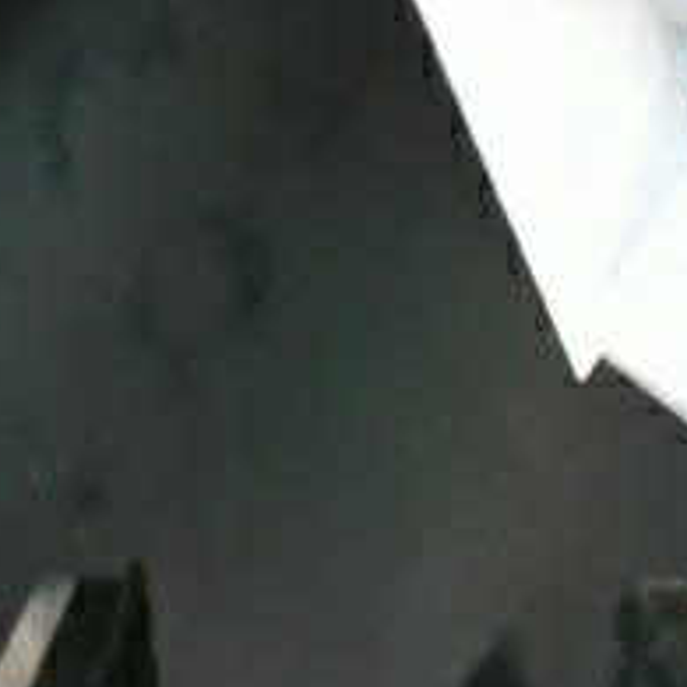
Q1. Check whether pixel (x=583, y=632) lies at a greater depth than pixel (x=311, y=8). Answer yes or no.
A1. Yes

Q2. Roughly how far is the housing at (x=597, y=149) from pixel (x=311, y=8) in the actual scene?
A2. Approximately 9.0 cm

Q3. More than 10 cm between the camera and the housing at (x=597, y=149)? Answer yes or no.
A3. Yes

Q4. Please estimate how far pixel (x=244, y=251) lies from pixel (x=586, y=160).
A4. Approximately 10.5 cm

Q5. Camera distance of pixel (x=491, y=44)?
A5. Approximately 16.3 cm

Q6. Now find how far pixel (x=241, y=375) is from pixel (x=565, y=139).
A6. Approximately 10.6 cm

